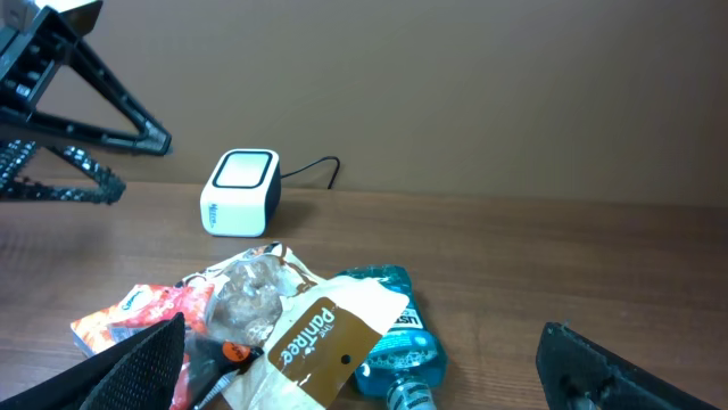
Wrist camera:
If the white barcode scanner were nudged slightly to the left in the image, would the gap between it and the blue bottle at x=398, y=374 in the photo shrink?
no

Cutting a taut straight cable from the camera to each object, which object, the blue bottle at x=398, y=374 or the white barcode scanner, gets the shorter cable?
the blue bottle

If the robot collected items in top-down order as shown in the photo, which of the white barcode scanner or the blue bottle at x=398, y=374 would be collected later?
the blue bottle

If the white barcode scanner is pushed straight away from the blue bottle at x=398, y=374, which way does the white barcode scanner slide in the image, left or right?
left

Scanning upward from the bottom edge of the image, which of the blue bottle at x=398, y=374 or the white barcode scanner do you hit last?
the white barcode scanner

